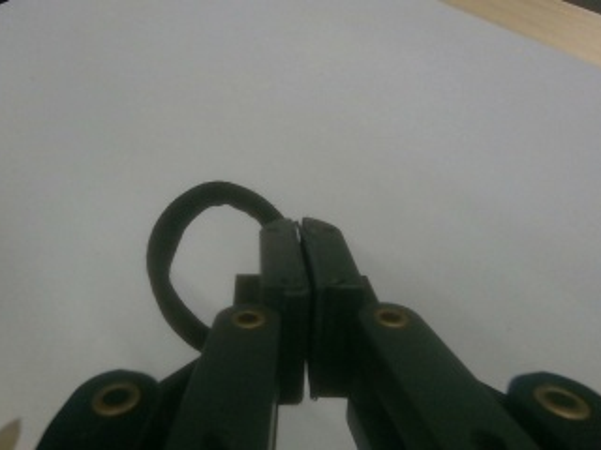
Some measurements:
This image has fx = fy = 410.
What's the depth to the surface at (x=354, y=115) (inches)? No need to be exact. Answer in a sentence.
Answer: The camera is 9 inches from the surface at (x=354, y=115).
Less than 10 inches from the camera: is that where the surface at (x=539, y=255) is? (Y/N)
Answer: Y
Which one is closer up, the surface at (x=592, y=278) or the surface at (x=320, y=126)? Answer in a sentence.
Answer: The surface at (x=592, y=278) is nearer the lens.
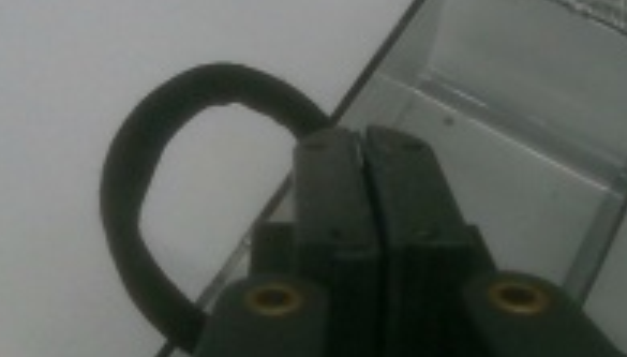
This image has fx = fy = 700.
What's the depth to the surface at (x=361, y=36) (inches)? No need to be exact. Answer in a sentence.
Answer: The camera is 8 inches from the surface at (x=361, y=36).
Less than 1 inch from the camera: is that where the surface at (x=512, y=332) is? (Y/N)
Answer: N
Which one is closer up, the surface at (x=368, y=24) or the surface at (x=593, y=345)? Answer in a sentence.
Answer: The surface at (x=593, y=345) is nearer the lens.
